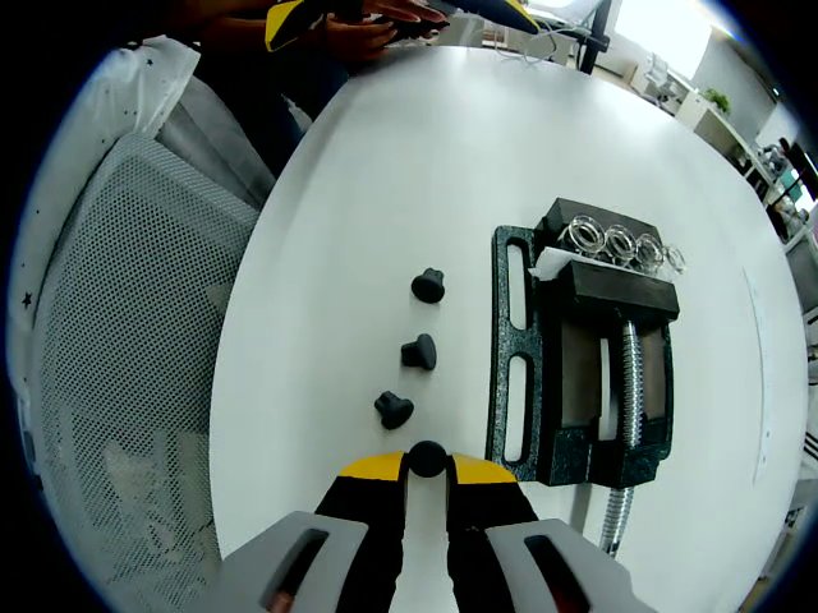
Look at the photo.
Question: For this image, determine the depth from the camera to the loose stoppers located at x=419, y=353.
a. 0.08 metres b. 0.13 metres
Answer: b.

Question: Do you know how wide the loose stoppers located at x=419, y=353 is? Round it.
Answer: 0.02 metres

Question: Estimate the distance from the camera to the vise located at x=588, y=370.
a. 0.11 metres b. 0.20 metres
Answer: a.

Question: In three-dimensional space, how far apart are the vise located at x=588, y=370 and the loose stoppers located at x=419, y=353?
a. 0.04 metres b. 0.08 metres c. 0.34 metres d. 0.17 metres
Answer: b.

